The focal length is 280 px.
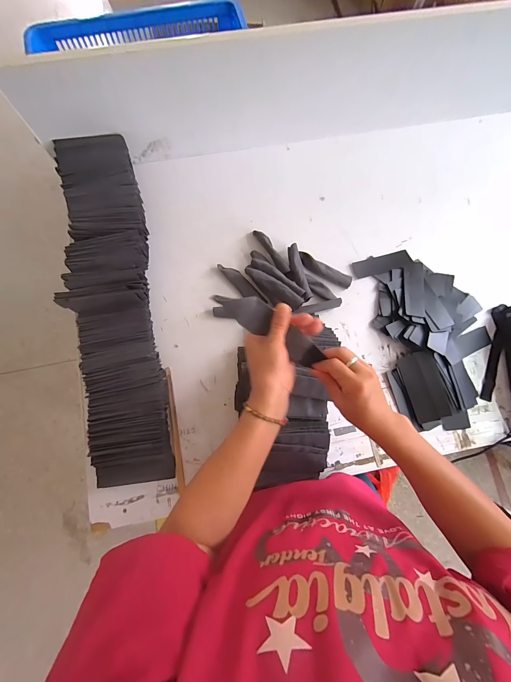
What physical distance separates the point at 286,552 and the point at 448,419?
556mm

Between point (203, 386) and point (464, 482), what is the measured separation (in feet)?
1.60

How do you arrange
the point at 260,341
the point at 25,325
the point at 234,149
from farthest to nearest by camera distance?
the point at 25,325 → the point at 234,149 → the point at 260,341

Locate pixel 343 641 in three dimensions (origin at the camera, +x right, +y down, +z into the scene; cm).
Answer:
(6.0, 20.3, 19.2)

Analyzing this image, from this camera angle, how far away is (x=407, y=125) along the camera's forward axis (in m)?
0.78

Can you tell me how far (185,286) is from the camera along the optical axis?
0.70m

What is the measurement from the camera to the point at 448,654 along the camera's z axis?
0.625 feet

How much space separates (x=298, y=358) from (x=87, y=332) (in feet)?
1.61

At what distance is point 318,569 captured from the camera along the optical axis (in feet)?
0.81

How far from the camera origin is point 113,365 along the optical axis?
61.2 centimetres

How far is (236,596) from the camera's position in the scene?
23.5cm

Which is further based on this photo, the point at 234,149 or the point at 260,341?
the point at 234,149

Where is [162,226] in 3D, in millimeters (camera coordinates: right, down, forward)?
(-285, -350, 865)

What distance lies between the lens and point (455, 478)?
0.35m

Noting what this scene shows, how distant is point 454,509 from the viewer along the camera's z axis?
0.34m

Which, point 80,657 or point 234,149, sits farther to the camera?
point 234,149

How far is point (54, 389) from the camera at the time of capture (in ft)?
4.67

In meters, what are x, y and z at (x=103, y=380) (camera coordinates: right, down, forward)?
(-0.325, 0.084, 0.605)

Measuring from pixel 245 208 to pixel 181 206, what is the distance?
19.0 cm

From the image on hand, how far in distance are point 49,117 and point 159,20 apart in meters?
0.52

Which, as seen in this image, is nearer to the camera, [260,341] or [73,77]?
[260,341]

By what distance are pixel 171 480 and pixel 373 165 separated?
37.10 inches

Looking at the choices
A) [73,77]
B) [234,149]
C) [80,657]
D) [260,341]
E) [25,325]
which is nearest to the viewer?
[80,657]
